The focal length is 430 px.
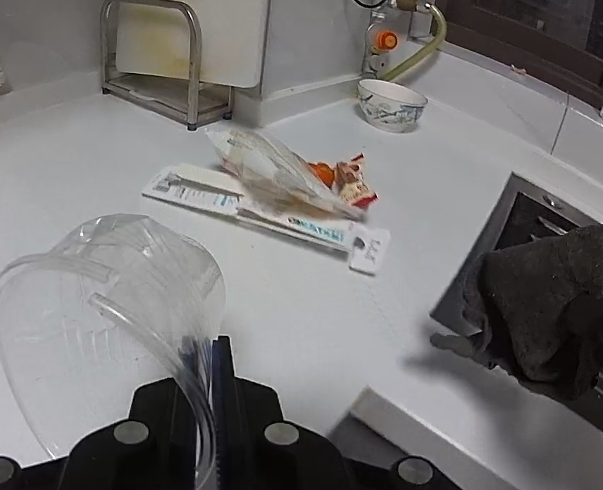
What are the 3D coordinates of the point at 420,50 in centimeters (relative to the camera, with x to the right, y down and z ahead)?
(22.1, -33.1, 68.2)

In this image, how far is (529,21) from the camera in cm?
71.3

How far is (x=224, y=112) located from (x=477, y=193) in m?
0.372

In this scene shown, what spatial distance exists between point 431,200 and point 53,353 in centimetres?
45.9

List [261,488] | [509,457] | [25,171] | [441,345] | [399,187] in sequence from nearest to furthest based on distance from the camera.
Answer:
[261,488] → [509,457] → [441,345] → [25,171] → [399,187]

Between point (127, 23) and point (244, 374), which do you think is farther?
point (127, 23)

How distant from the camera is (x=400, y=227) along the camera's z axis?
0.447 meters

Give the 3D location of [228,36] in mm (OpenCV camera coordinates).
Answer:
(-77, -250, 469)

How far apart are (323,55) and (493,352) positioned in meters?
0.582

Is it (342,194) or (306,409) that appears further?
(342,194)

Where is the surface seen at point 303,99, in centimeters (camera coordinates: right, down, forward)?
(1.0, -22.8, 65.9)

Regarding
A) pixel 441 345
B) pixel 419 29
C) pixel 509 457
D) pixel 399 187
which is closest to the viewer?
pixel 509 457

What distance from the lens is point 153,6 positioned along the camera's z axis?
50.4cm

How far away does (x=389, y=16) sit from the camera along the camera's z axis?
695 millimetres

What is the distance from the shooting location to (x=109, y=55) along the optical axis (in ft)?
1.936

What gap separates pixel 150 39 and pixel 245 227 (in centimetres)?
34.5

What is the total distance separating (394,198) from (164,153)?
27.5 centimetres

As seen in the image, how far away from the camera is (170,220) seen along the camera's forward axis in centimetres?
37.9

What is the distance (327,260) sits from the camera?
1.238ft

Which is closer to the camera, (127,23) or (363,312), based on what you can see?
(363,312)

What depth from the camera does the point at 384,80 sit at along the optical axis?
29.44 inches

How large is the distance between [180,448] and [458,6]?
956 mm

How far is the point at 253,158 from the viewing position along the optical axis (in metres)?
0.365
